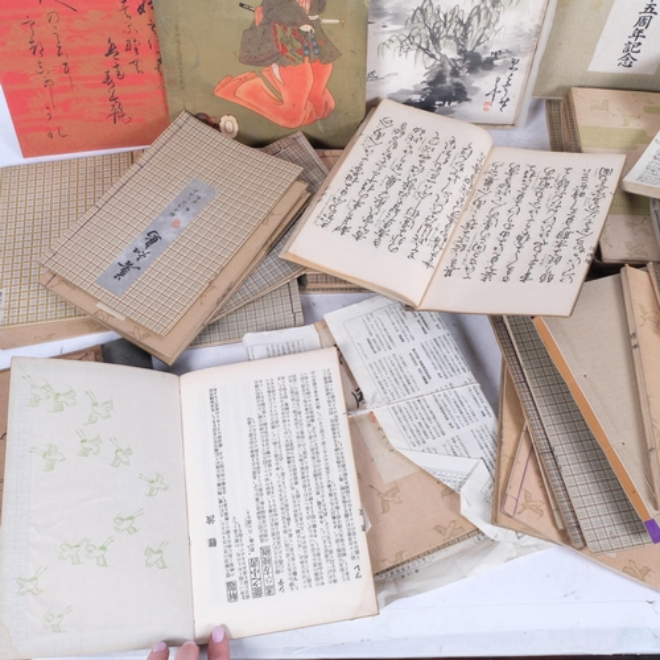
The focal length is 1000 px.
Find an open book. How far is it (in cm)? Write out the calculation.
Location: (456, 218)
Opposite edges: (308, 207), (598, 229)
Size in the image = sqrt((598 - 308)**2 + (229 - 207)**2) = 291 px
Physical size ~ 30.9 cm
Distance from the camera = focal length * physical size / size in the image = 1000 * 30.9 / 291 = 106.2 cm
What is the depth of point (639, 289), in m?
1.020
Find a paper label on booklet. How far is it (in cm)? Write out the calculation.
Location: (156, 238)
Opposite edges: (107, 289), (207, 185)
Size in the image = sqrt((207 - 107)**2 + (289 - 185)**2) = 144 px
Physical size ~ 15.2 cm
Distance from the camera = focal length * physical size / size in the image = 1000 * 15.2 / 144 = 105.6 cm
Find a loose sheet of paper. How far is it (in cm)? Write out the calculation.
Location: (421, 394)
Opposite edges: (361, 304), (500, 536)
Size in the image = sqrt((500 - 361)**2 + (536 - 304)**2) = 270 px
Physical size ~ 28.2 cm
Distance from the camera = focal length * physical size / size in the image = 1000 * 28.2 / 270 = 104.4 cm
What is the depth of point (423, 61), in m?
1.147
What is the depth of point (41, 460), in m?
0.900
